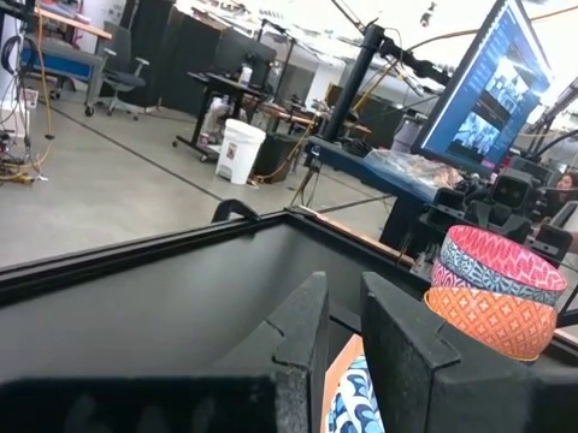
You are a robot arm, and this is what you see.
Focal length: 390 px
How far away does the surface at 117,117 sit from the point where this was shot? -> The depth is 4.75 meters.
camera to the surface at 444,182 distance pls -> Its depth is about 1.13 meters.
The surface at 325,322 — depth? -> The depth is 0.08 meters.
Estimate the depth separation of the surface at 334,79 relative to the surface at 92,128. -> Just about 0.88 meters.
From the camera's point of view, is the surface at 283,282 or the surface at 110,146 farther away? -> It would be the surface at 110,146.
